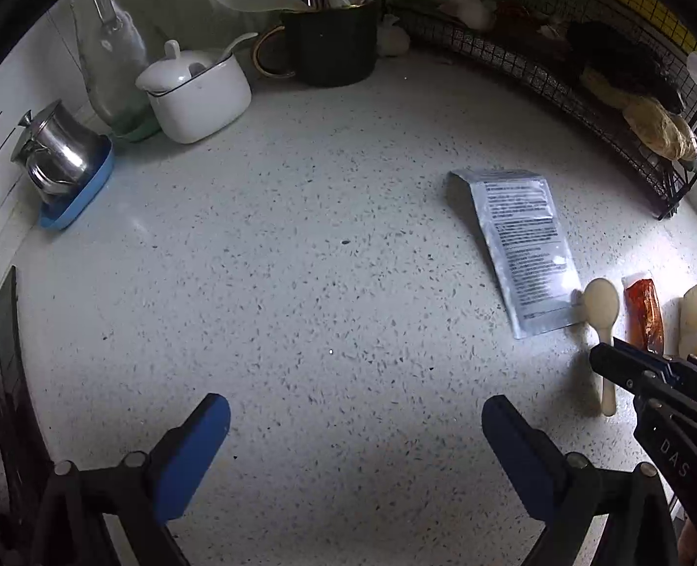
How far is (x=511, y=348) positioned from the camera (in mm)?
137

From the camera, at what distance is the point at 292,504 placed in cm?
11.4

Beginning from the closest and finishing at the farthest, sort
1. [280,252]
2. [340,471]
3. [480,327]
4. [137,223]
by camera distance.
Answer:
[340,471] → [480,327] → [280,252] → [137,223]

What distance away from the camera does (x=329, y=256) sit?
0.540ft

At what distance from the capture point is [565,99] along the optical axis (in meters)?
0.189

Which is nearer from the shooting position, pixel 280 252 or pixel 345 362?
pixel 345 362

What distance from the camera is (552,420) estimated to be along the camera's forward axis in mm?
120

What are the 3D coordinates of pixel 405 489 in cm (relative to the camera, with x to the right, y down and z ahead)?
(2.7, 9.6, 11.4)

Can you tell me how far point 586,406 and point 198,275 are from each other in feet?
0.800

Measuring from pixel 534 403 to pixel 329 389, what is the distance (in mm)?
108

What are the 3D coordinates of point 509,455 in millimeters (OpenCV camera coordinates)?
(51, 54, 73)

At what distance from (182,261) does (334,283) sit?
0.101m

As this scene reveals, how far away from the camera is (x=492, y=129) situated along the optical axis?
206mm

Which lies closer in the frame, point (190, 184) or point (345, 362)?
point (345, 362)

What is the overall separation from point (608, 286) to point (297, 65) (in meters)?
0.299

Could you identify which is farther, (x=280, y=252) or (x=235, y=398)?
(x=280, y=252)

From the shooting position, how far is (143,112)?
0.691 feet

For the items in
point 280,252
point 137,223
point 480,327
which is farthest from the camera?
point 137,223

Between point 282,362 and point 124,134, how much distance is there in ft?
0.963

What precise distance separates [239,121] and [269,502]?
28.1 centimetres

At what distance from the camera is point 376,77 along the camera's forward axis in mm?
242

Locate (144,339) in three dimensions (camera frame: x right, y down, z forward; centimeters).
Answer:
(-12.7, 3.3, 15.2)

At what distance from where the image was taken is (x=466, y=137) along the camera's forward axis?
20.1 centimetres
